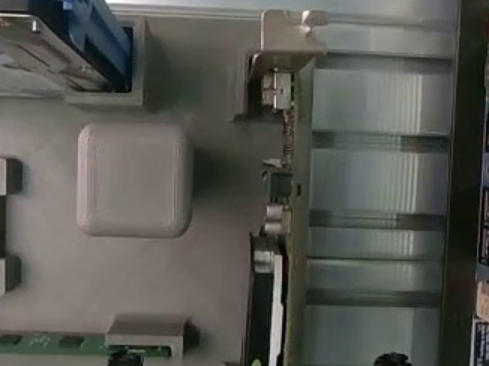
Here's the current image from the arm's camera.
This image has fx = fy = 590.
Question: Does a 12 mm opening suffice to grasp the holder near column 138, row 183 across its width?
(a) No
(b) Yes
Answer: a

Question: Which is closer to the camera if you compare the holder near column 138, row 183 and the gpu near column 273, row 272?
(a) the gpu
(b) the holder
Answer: b

